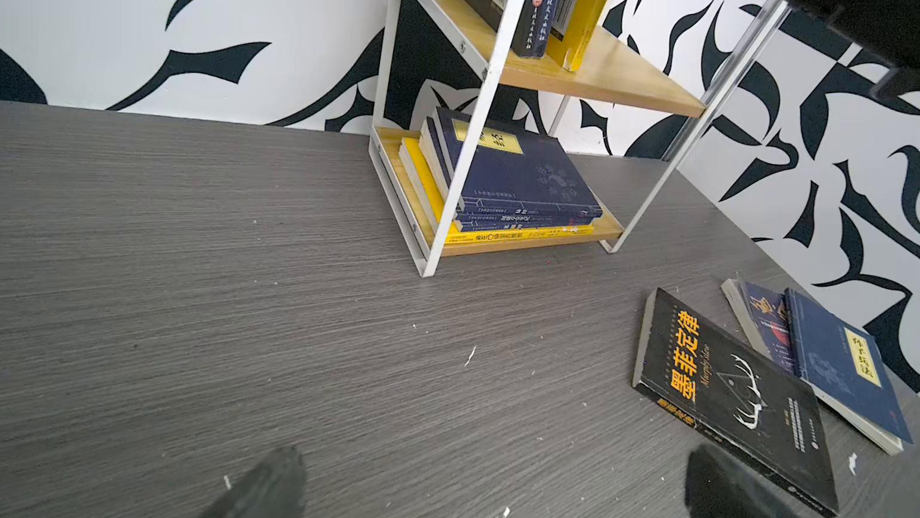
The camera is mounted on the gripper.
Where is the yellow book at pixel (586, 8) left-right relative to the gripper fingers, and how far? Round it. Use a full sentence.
The horizontal offset in the image from the tool tip to the yellow book at pixel (586, 8) is 3 inches to the right.
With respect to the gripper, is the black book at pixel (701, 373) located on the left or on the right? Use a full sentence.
The black book at pixel (701, 373) lies to the gripper's right.
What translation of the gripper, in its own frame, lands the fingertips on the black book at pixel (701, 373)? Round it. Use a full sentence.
Measured from the fingertips in gripper coordinates, the black book at pixel (701, 373) lies 9 inches to the right, 9 inches down and 10 inches forward.
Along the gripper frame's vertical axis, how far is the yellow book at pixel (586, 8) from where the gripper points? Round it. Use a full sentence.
The up/down move of the end effector in its own frame that lines it up with the yellow book at pixel (586, 8) is 4 inches up.
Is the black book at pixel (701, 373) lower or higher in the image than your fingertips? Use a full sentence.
The black book at pixel (701, 373) is higher in the image.
